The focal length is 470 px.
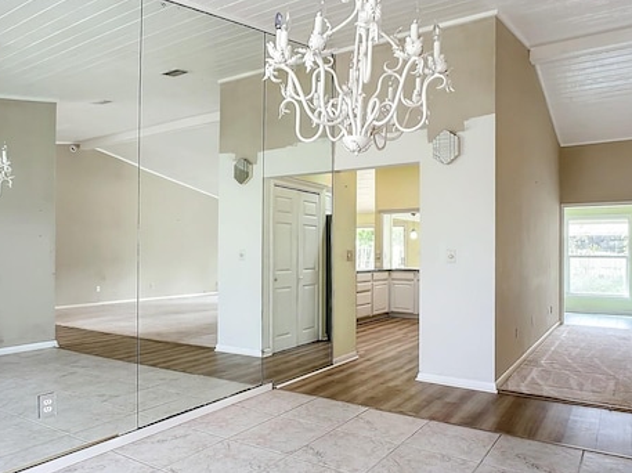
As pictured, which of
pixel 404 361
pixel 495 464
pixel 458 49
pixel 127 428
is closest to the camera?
pixel 495 464

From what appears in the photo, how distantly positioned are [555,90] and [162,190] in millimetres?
5337

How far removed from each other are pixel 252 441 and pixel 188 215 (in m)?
1.84

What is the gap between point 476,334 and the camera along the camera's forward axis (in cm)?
419

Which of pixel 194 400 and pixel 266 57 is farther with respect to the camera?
pixel 266 57

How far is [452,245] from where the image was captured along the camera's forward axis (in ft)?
14.3

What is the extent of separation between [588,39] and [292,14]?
10.1 feet

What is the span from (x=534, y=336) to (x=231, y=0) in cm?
514

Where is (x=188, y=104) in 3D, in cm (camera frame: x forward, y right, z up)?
(410, -106, 111)

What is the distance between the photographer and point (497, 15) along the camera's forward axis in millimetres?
4175

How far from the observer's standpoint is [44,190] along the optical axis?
3280 millimetres

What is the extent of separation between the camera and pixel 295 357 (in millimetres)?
5081

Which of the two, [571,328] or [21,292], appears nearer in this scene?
[21,292]

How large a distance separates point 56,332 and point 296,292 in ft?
8.73

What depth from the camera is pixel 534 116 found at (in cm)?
570

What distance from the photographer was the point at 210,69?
14.4ft

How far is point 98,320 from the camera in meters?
3.62

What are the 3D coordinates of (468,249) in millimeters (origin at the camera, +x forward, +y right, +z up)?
(4254, 1416, -123)

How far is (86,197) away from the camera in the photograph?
342 cm

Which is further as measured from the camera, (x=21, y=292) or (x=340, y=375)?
(x=340, y=375)

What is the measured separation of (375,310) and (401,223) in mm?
3400

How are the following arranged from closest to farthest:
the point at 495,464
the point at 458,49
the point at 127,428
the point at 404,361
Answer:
the point at 495,464 → the point at 127,428 → the point at 458,49 → the point at 404,361

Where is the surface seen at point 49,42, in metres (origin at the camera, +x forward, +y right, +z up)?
(3.40, -1.79, 1.31)
